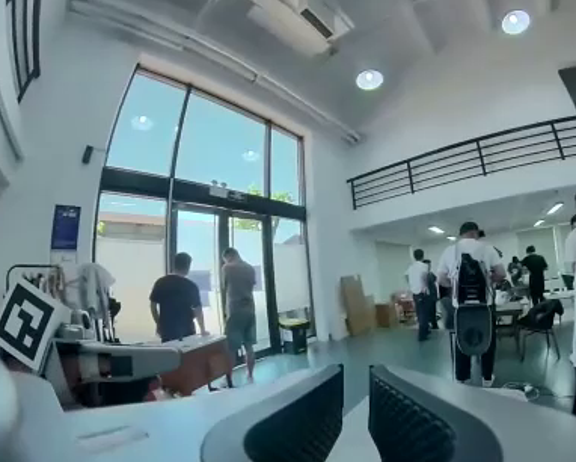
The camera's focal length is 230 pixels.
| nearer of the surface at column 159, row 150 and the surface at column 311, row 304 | the surface at column 159, row 150 |
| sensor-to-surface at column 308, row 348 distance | 379cm |
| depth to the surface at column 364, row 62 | 434cm |
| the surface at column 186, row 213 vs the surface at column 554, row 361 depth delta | 229cm |
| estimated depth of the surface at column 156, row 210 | 313cm |
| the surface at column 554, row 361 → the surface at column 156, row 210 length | 520cm |
